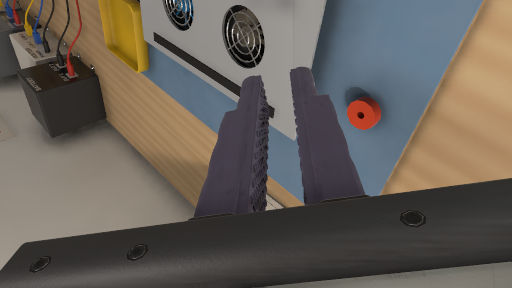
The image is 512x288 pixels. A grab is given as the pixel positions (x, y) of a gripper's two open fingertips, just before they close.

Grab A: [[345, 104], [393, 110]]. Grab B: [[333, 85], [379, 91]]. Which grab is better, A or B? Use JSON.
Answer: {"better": "A", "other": "slips"}

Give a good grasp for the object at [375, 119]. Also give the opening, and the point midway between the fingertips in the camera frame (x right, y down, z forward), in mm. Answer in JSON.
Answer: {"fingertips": [[352, 87], [384, 133]], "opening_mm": 49, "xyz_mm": [97, -29, 306]}

